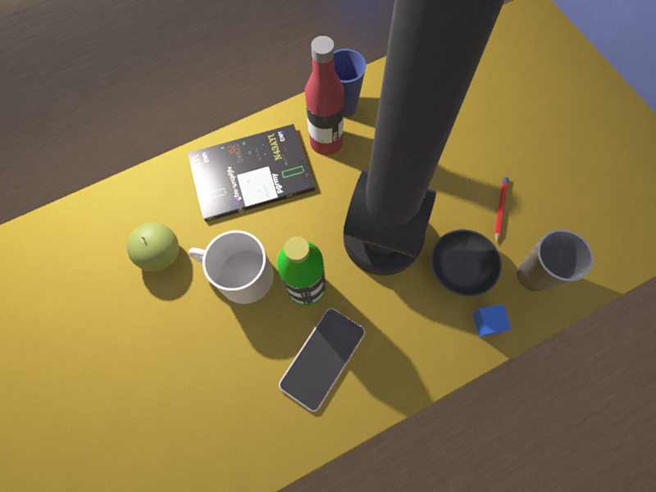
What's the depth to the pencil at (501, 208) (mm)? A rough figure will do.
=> 753 millimeters.
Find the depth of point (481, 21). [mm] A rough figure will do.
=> 303 millimeters.
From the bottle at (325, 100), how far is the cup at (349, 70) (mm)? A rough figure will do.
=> 155 millimeters.
